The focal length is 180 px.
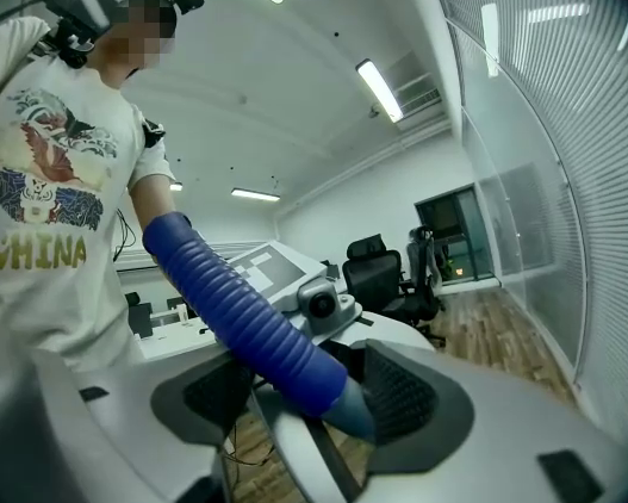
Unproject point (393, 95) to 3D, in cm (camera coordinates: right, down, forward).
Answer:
(112.1, -212.5, 189.0)

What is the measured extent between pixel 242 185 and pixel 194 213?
1478 millimetres

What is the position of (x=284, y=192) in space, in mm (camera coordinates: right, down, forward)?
(-926, -1858, 5407)

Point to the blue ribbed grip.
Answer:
(241, 306)

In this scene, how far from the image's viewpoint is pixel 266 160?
12.380 ft

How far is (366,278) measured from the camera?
151.8 cm

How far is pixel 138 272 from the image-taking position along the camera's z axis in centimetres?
307.8

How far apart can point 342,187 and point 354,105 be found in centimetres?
201.9

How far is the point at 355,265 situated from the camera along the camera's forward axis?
63.06 inches

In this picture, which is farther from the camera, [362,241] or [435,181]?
[435,181]

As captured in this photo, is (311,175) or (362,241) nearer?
(362,241)

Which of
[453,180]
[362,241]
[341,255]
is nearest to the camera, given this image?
[362,241]

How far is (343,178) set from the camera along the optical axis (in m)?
4.295

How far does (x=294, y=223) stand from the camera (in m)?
5.618

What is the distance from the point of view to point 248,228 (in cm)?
523.0

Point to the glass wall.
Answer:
(586, 128)

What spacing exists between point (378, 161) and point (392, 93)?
1.939 metres

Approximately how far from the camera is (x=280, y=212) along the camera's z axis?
19.195 ft

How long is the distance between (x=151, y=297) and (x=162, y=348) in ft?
12.404
